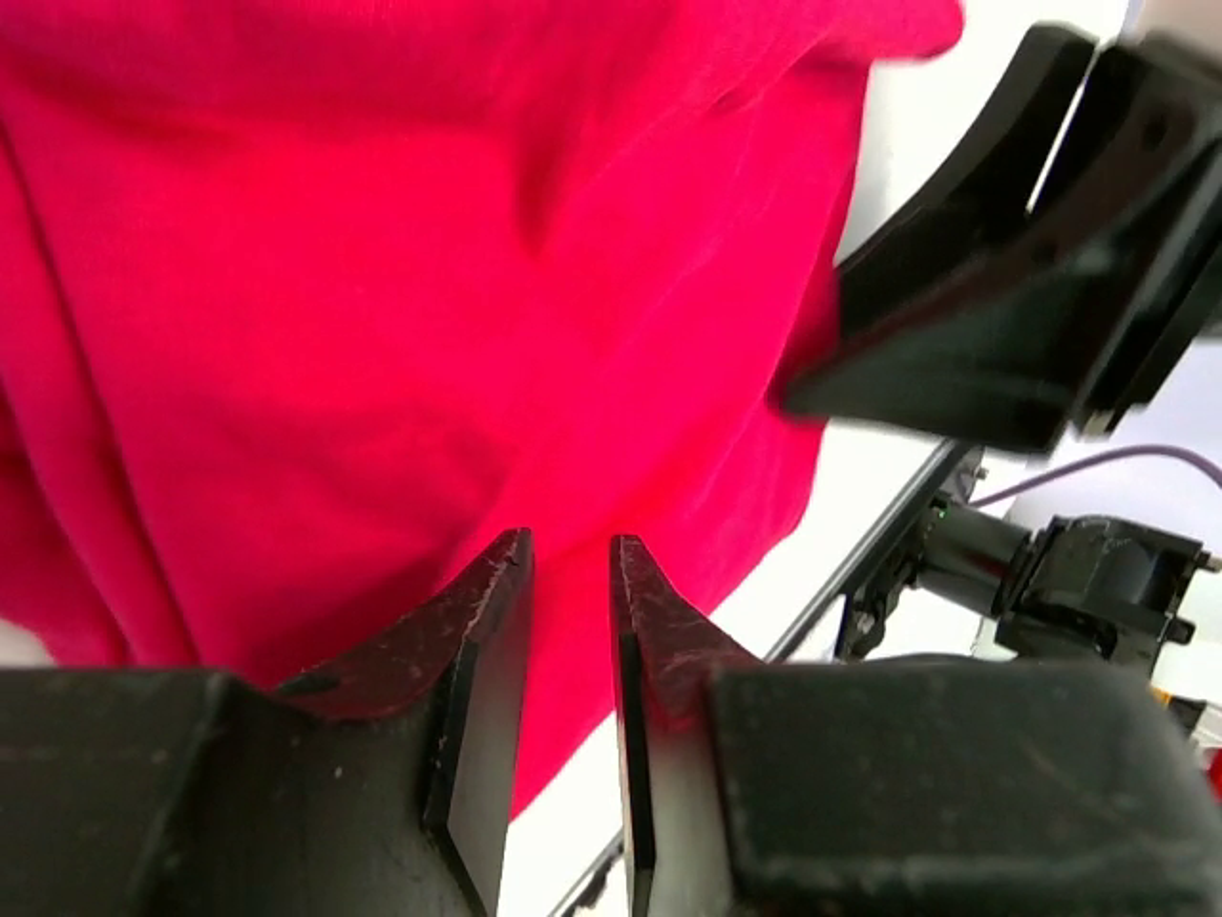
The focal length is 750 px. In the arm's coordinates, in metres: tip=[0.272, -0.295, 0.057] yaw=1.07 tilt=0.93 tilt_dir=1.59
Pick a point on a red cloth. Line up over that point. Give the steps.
Red cloth: at (379, 285)
Where the gripper would land: (532, 531)
Error right in the image ~ -0.017 m
Error up in the image ~ 0.051 m
Image right, in the arm's axes = (cos(yaw), sin(yaw)) = (cos(1.07), sin(1.07)) = (0.480, 0.877)
Image up, in the arm's axes = (-sin(yaw), cos(yaw)) = (-0.877, 0.480)
Move = error right * image right + error up * image up = -0.017 * (0.480, 0.877) + 0.051 * (-0.877, 0.480) = (-0.053, 0.010) m
Goal = tip + move = (0.272, -0.295) + (-0.053, 0.010) = (0.219, -0.285) m
Length of the move = sqrt((-0.053)**2 + 0.010**2) = 0.054 m
Lined up before moving (within 0.02 m)? 0.054 >= 0.02, so no
